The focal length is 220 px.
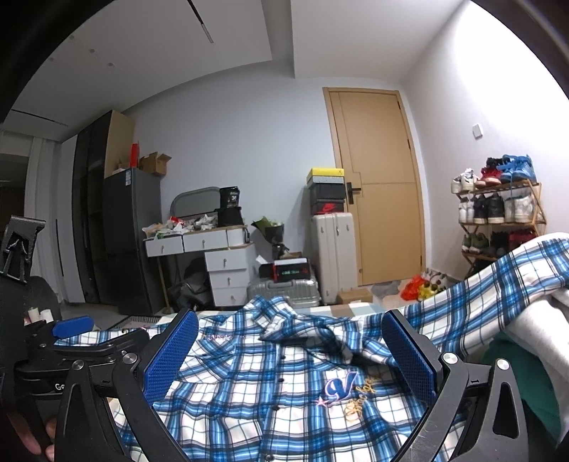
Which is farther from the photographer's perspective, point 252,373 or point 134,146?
point 134,146

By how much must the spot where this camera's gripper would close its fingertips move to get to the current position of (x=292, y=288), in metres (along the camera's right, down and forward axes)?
(0.009, 0.229, 1.213)

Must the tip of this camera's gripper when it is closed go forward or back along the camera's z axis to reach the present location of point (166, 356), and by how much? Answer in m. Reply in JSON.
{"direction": "back", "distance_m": 0.051}

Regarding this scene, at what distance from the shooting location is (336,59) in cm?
153.0

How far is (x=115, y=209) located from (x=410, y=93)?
325.8cm

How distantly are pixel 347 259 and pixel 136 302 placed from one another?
6.152 feet

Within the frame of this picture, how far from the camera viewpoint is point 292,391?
12.21 inches

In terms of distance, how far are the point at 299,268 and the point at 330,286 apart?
12.92 inches

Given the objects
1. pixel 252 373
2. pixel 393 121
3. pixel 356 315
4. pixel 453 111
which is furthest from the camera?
pixel 393 121

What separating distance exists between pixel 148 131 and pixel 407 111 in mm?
2956

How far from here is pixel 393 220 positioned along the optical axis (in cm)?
201.4

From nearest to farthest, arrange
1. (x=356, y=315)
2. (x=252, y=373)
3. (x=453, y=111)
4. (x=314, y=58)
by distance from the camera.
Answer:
(x=252, y=373), (x=356, y=315), (x=453, y=111), (x=314, y=58)

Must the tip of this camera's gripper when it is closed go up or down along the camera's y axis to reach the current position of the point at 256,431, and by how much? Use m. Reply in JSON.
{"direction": "down", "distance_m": 0.220}

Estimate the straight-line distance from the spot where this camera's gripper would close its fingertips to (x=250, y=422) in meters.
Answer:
0.252

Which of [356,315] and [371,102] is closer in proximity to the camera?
[356,315]

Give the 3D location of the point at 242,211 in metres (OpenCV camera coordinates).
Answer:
(-0.450, -0.316, 1.975)

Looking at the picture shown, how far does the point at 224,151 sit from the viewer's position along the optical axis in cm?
192.2

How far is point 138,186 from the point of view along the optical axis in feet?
5.155

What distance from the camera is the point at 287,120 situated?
190.2 centimetres

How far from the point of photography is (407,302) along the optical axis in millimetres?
1500

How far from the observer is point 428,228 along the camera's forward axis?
199.8 centimetres

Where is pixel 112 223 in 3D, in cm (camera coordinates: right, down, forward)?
(-165.2, -20.5, 151.9)

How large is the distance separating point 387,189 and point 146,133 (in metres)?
2.722

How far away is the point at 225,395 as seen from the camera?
297 millimetres

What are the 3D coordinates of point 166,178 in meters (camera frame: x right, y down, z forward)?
(-1.287, -0.691, 1.938)

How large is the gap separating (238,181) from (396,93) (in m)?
2.069

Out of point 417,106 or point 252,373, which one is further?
point 417,106
